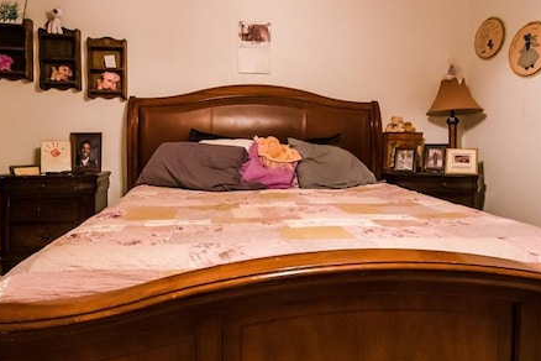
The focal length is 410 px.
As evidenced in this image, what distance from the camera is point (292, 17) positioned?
10.9ft

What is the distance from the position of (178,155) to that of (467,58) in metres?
2.63

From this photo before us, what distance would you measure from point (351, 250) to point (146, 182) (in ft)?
6.06

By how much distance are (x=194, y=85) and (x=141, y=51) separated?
48 cm

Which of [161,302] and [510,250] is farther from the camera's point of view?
[510,250]

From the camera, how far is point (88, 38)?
303 cm

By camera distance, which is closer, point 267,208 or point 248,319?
point 248,319

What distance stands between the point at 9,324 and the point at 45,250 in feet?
1.22

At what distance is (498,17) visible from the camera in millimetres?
3241

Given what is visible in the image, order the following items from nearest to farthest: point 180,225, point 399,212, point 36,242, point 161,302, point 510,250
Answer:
point 161,302
point 510,250
point 180,225
point 399,212
point 36,242

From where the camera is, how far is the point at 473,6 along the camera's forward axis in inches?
139

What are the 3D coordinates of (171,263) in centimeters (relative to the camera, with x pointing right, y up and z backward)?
(-24, -20, -98)

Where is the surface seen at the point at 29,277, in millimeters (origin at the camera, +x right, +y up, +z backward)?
(-546, -219, -897)

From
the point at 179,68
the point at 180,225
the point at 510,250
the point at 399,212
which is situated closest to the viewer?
the point at 510,250

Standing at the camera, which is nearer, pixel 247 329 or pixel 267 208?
pixel 247 329

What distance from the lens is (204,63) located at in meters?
3.19

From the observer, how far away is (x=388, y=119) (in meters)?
3.52

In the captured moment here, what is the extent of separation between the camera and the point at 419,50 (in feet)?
11.6

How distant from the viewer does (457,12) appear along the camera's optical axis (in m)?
3.56

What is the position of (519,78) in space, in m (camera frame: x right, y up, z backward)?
(1.80, 0.74, -3.05)

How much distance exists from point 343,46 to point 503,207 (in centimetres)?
178

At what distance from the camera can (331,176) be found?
8.46 feet

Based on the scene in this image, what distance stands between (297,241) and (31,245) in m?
2.28
